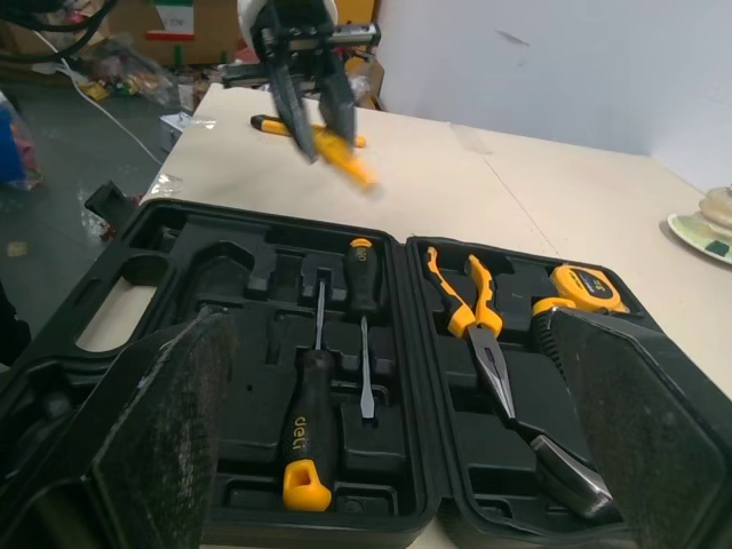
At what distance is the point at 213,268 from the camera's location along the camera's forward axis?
300 millimetres

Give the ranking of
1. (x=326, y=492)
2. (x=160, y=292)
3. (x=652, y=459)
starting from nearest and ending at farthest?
(x=652, y=459) → (x=326, y=492) → (x=160, y=292)

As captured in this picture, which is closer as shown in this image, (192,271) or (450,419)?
(450,419)

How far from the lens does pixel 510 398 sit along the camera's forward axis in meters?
0.24

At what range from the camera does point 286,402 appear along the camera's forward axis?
22.0 cm

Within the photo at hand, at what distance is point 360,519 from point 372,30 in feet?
0.93

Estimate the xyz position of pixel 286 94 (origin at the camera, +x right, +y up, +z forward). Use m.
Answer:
(-0.053, 0.118, 0.290)

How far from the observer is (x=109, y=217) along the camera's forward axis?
29.4 centimetres

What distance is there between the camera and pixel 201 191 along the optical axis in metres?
0.40

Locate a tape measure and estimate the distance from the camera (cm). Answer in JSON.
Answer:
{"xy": [578, 287], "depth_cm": 33.8}

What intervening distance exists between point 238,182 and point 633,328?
0.40 meters

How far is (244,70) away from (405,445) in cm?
27.3

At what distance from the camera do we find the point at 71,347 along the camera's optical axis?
210 millimetres

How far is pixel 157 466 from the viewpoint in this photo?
0.202 ft

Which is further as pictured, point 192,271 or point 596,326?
point 192,271

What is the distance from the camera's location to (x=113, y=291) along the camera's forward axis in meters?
0.26

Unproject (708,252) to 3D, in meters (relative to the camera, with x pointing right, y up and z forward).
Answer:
(0.382, 0.029, 0.502)

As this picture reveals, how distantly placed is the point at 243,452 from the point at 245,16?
0.27m
